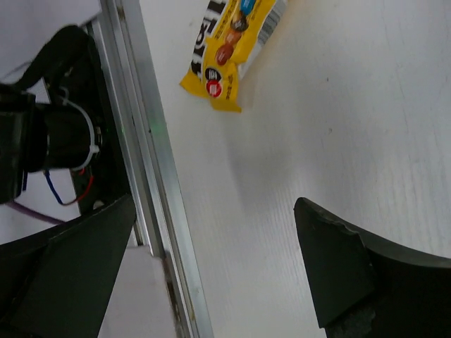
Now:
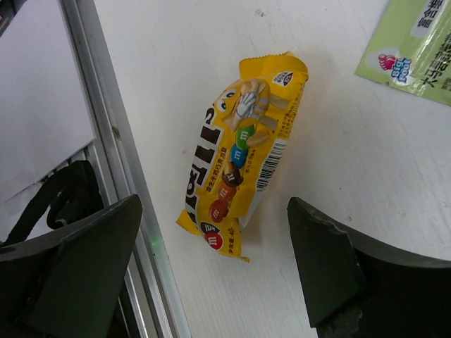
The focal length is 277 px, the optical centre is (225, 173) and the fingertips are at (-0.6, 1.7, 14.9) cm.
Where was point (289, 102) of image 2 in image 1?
out of view
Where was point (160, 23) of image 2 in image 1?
out of view
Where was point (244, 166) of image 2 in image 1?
[251, 13]
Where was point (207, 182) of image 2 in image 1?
[216, 31]
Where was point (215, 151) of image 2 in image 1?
[226, 4]
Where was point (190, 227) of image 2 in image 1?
[193, 87]
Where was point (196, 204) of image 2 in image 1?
[204, 52]
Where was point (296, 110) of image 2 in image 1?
out of view
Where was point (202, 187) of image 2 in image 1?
[211, 36]
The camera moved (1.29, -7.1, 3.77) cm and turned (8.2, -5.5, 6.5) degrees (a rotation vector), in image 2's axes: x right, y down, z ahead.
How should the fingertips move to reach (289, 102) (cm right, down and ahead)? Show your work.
In image 1: out of view, so can't triangulate
Estimated depth ≈ 13.2 cm
Right of the camera = (x − centre x) × depth / focal length = (289 − 225) × 13.2 / 277 = 3.0 cm
Down from the camera = (y − centre y) × depth / focal length = (102 − 173) × 13.2 / 277 = -3.4 cm
Offset = (right, down, depth) − fingertips = (3.0, -3.4, 13.2) − (-0.6, 1.7, 14.9) = (3.6, -5.1, -1.7) cm
Would closing now pinch that exact spot? no
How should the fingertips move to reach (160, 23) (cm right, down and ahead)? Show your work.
In image 1: out of view, so can't triangulate
Estimated depth ≈ 21.3 cm
Right of the camera = (x − centre x) × depth / focal length = (160 − 225) × 21.3 / 277 = -5.0 cm
Down from the camera = (y − centre y) × depth / focal length = (23 − 173) × 21.3 / 277 = -11.5 cm
Offset = (right, down, depth) − fingertips = (-5.0, -11.5, 21.3) − (-0.6, 1.7, 14.9) = (-4.4, -13.2, 6.4) cm
Would closing now pinch that exact spot? no
